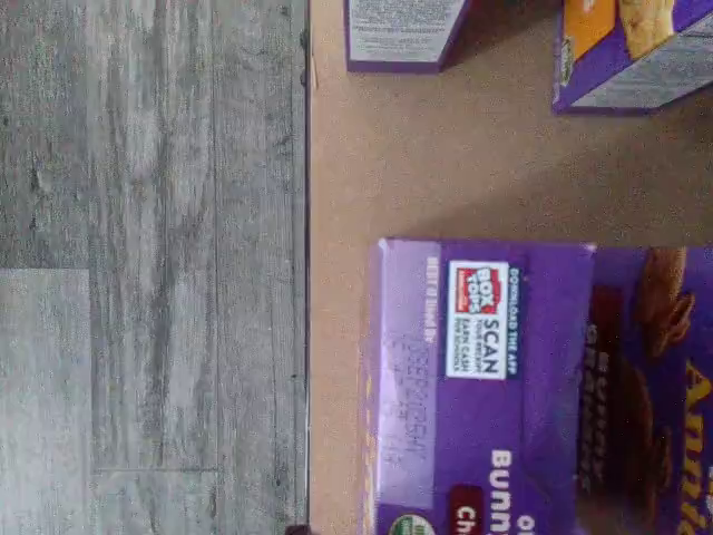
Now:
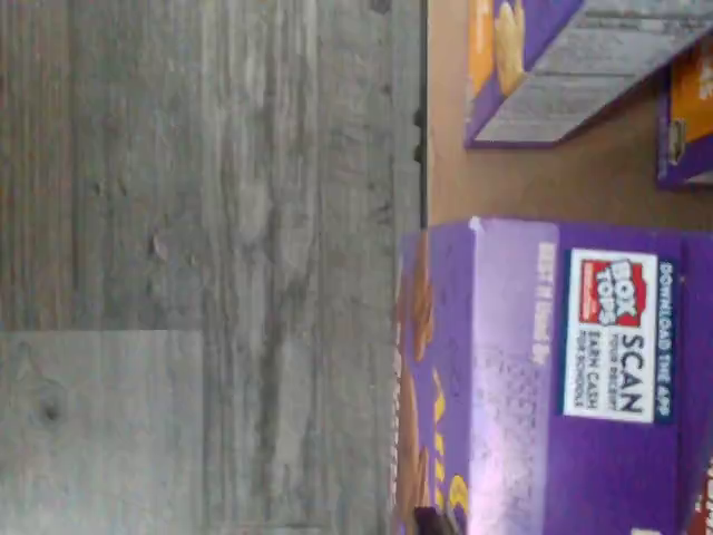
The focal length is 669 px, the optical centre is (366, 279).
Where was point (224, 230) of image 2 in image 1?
[111, 162]
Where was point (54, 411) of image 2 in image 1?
out of view
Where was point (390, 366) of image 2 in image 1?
[289, 307]
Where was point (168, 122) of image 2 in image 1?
[51, 46]
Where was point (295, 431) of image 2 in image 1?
[190, 374]
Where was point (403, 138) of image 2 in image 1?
[303, 66]
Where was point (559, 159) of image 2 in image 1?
[449, 84]
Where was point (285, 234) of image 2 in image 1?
[177, 168]
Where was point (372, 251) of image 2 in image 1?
[270, 187]
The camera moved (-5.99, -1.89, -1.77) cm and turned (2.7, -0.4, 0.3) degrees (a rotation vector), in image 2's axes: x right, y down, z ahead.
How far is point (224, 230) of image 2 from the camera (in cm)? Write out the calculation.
Same point in image 1: (111, 162)
Lens distortion: small
Without the rotation = (111, 162) rotated by (-2.7, 0.4, -0.3) degrees = (118, 196)
Shift in x = 118 - 224 = -106 px
Pixels from centre = 118 - 366 = -248 px
Depth = (focal length * move right - pixels from centre * move ahead) / shift = (669 * (-5.99) - (-248) * (-1.77)) / (-106) = (-4007.31 - 438.96) / (-106) = -4446.27 / (-106) = 41.9 cm
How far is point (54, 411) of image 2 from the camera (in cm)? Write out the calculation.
Same point in image 1: out of view, so can't triangulate
Depth ≈ 42.6 cm
